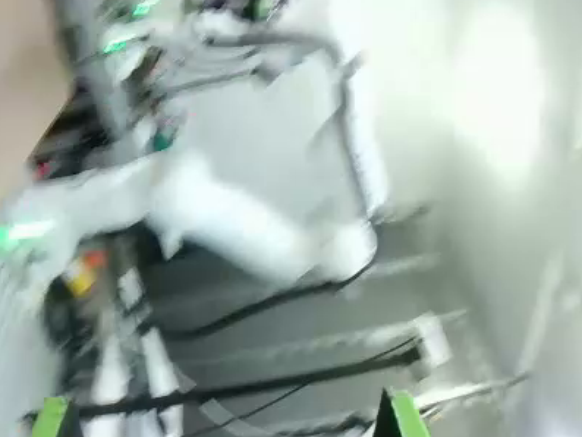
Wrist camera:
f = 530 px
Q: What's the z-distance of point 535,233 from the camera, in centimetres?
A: 271.1 cm.
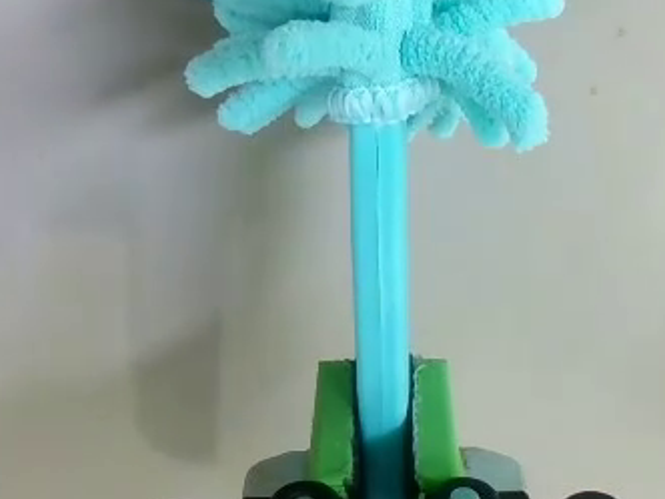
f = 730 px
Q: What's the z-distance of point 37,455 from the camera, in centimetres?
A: 18.6 cm.
